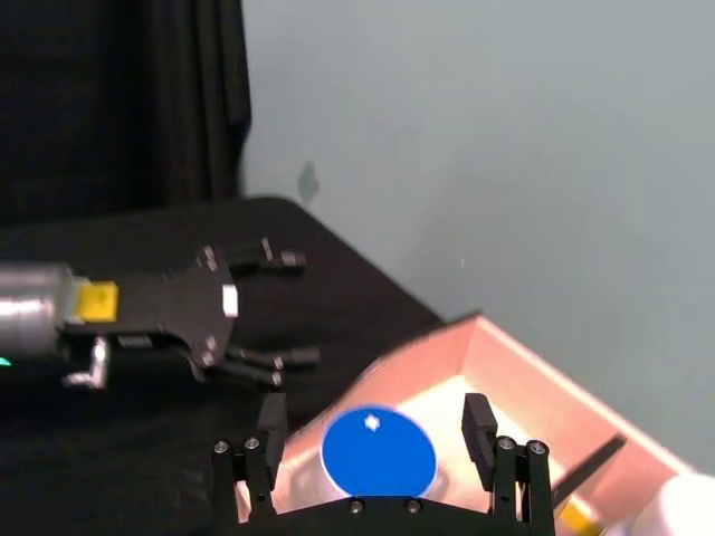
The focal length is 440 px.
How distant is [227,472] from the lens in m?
0.129

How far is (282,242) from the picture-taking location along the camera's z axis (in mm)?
638

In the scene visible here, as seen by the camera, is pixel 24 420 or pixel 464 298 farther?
pixel 464 298

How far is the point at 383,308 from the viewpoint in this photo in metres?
0.532

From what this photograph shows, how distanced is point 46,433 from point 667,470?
0.411 m

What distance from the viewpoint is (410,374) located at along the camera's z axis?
28.3 centimetres

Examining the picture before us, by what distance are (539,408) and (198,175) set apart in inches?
30.47

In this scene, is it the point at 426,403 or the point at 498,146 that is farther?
the point at 498,146

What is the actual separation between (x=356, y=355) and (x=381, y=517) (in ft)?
1.165

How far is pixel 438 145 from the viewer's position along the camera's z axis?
47.7cm

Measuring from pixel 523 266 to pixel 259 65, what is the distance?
597mm

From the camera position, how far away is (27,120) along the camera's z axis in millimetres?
682

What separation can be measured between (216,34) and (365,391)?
742 millimetres

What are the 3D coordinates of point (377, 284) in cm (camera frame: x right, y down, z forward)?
(3.0, 2.1, 57.6)

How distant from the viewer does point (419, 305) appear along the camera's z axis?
55.1 centimetres

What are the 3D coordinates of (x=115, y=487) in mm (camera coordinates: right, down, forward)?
(-168, 154, 307)

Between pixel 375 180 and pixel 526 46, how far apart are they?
0.252 metres

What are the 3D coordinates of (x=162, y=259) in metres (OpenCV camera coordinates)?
(-0.245, -0.011, 0.561)

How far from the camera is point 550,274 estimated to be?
0.403m

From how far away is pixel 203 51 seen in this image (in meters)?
0.768

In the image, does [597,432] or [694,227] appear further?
[694,227]

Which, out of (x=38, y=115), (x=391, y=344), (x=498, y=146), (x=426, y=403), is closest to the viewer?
(x=426, y=403)

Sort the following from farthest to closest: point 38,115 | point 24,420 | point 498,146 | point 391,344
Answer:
1. point 38,115
2. point 391,344
3. point 498,146
4. point 24,420
